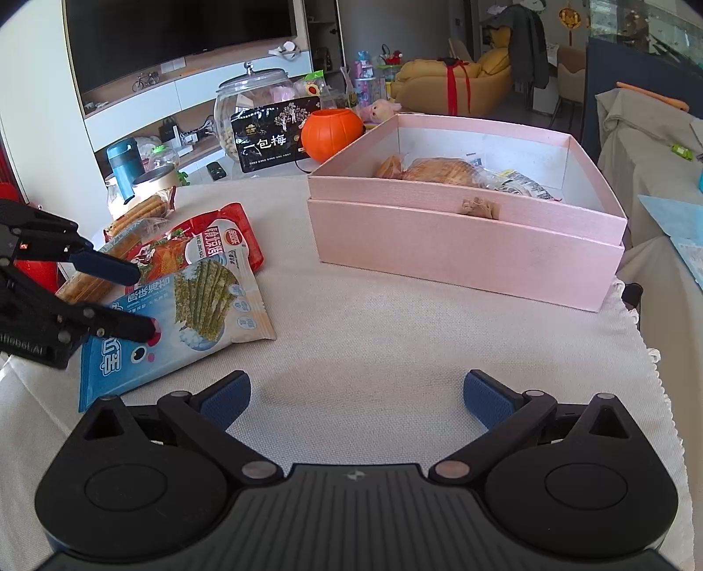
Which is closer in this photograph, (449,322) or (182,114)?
(449,322)

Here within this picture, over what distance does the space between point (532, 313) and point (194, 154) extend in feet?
7.093

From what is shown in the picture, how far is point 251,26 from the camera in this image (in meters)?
1.617

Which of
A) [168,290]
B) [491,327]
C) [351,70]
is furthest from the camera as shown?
[351,70]

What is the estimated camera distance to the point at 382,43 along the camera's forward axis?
9.637 ft

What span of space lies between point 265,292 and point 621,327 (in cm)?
24.0

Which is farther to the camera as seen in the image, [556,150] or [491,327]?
[556,150]

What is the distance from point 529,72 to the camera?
4.251 feet

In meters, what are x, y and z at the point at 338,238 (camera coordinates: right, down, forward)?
(-0.011, -0.039, 0.219)

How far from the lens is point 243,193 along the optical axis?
0.365 m

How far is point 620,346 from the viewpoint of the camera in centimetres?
14.6

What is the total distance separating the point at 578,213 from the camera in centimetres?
14.2

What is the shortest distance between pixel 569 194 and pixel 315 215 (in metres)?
0.250

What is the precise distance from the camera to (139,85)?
1.263 m

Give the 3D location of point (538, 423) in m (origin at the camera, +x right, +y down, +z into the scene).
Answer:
(0.048, 0.034, 0.072)

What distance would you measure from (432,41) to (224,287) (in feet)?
16.835

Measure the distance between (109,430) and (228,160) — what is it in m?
1.015

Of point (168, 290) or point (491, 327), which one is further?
point (168, 290)

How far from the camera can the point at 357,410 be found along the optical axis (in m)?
0.148

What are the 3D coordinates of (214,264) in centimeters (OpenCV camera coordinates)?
(-10.2, -2.3, 22.0)

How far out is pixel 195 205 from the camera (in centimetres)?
36.2

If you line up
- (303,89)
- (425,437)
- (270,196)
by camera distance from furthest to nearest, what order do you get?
1. (303,89)
2. (270,196)
3. (425,437)

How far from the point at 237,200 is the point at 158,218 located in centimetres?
9.6
